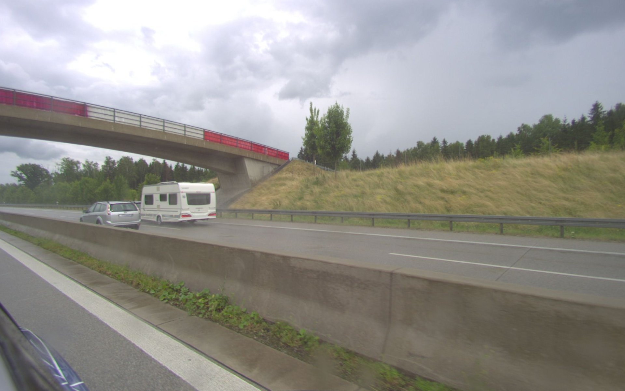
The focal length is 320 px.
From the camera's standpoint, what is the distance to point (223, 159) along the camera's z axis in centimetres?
3582

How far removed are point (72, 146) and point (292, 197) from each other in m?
18.7

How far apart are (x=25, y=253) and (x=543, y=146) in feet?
97.4

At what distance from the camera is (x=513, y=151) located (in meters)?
26.3

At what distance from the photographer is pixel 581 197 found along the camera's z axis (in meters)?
15.8

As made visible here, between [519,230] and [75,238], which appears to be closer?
[75,238]

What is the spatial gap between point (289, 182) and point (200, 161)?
9.54m

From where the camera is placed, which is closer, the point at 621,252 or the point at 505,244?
the point at 621,252

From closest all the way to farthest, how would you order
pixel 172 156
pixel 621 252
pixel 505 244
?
pixel 621 252 → pixel 505 244 → pixel 172 156

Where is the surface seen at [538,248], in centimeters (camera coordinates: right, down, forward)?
(696, 159, 977)

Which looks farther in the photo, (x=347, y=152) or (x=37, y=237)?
(x=347, y=152)

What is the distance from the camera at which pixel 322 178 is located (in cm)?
3030

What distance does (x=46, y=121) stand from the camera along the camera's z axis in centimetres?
2241

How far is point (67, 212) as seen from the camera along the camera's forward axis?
52787mm

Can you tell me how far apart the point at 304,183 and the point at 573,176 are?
65.0 ft

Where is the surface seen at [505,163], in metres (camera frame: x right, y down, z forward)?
(12.70, -1.94, 20.88)

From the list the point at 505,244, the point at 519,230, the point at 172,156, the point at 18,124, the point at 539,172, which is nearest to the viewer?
the point at 505,244

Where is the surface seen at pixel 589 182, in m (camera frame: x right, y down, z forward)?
(14.17, -0.58, 16.32)

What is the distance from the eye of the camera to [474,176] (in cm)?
2101

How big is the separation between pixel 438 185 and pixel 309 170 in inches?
747

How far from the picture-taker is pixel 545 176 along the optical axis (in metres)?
18.3

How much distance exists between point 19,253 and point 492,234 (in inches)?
629

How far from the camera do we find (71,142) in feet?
83.0
